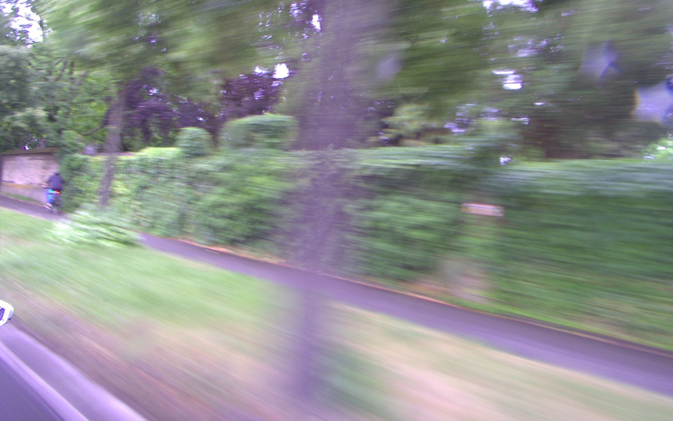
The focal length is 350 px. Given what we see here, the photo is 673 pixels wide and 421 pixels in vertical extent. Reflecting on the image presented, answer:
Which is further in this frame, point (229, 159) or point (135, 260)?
point (229, 159)

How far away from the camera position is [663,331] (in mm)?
4932

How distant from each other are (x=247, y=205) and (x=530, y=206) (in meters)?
6.07

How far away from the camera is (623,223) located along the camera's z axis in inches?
207

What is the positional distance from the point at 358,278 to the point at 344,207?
5.29 m

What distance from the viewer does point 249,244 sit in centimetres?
915

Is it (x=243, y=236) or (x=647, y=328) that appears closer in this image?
(x=647, y=328)

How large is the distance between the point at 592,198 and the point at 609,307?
5.36ft

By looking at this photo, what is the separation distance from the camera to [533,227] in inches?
232

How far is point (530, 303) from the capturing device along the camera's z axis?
5.81 m

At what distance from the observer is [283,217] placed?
26.6ft

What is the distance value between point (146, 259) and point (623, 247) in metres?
7.75

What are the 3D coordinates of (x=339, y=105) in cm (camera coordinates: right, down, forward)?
(1, -68, 215)

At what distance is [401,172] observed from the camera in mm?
7187

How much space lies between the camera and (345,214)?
2.22 m

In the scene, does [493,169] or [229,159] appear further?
[229,159]

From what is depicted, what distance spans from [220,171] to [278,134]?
196cm

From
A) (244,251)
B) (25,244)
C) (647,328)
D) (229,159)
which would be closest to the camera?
(647,328)

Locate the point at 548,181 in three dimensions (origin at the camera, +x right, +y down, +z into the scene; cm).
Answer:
(348, -62, 572)

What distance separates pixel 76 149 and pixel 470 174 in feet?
55.8

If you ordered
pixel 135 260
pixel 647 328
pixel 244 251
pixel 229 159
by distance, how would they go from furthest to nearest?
pixel 229 159 → pixel 244 251 → pixel 135 260 → pixel 647 328

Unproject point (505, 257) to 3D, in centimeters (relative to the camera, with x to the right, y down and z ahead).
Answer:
(294, 64, 606)

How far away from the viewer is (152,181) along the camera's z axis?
38.7ft
